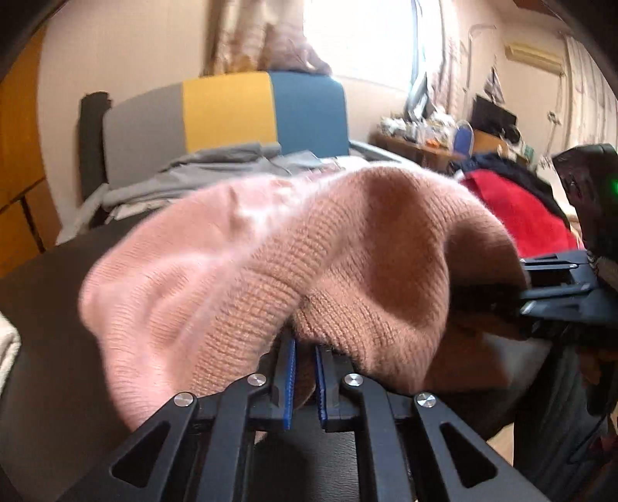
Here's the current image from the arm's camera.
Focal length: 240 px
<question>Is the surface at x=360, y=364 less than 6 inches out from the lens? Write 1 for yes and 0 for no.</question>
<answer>1</answer>
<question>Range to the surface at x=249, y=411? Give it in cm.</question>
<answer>6.4 centimetres</answer>
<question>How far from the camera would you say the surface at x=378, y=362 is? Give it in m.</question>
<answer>0.101 metres</answer>
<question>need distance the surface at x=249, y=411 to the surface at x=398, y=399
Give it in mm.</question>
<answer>49 millimetres</answer>
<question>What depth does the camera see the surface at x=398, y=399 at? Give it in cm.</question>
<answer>6.7 centimetres</answer>
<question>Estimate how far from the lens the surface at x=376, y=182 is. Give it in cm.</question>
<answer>11.6 centimetres</answer>
